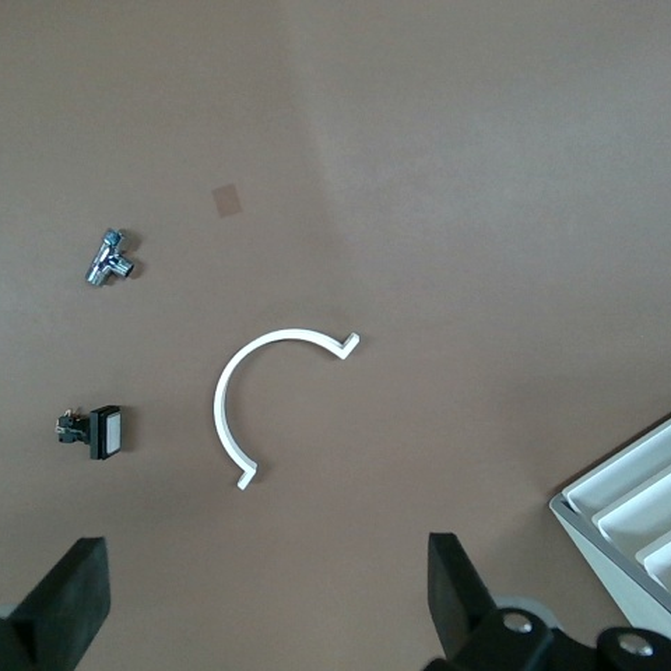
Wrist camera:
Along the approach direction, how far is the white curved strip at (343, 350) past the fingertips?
~391 millimeters
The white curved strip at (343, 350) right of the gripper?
yes
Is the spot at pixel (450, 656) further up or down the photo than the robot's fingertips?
down
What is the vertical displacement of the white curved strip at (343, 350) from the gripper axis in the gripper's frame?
up: 19 millimeters
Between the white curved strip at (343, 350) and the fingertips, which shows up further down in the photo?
the fingertips
